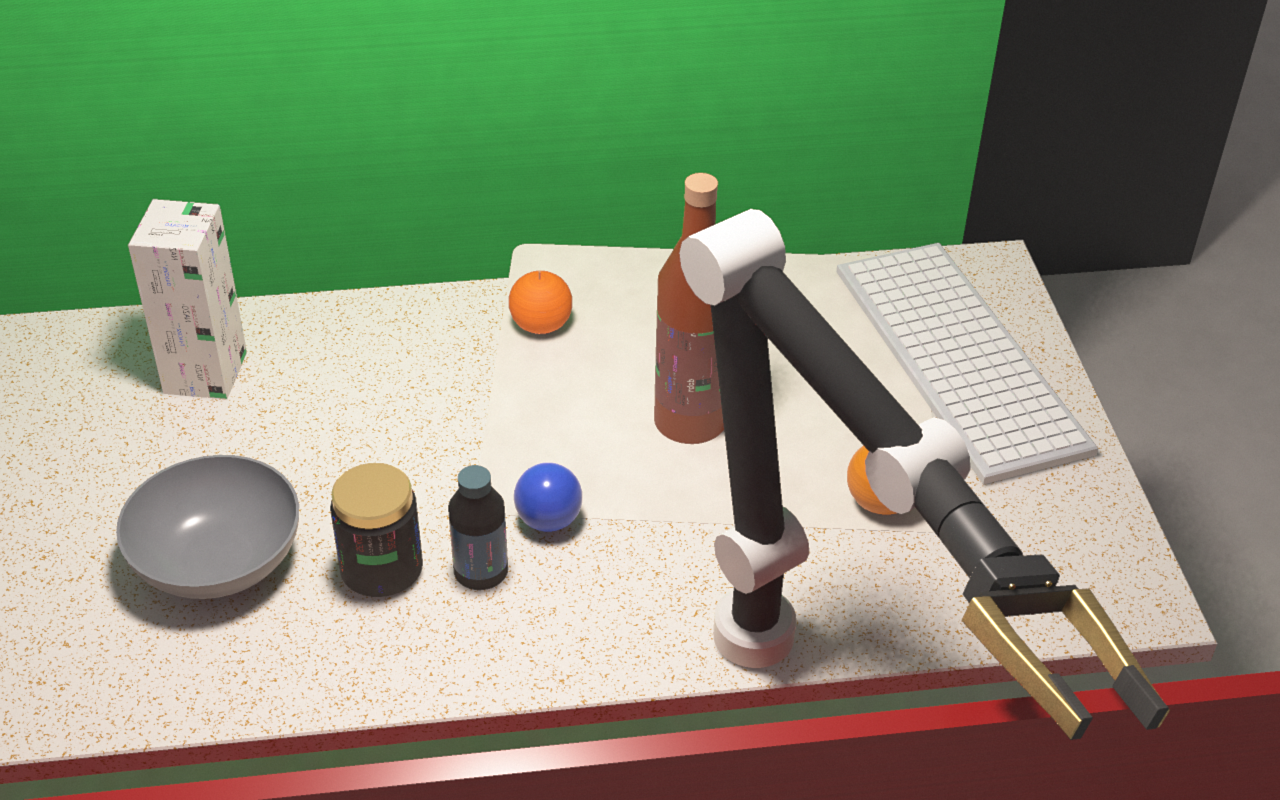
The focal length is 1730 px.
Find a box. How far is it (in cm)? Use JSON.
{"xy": [189, 298], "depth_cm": 171.9}
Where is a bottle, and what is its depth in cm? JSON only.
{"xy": [478, 531], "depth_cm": 157.0}
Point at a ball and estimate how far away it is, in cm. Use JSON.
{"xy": [548, 496], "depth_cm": 163.5}
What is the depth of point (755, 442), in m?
1.42
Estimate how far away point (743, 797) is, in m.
1.27
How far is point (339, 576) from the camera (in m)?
1.64
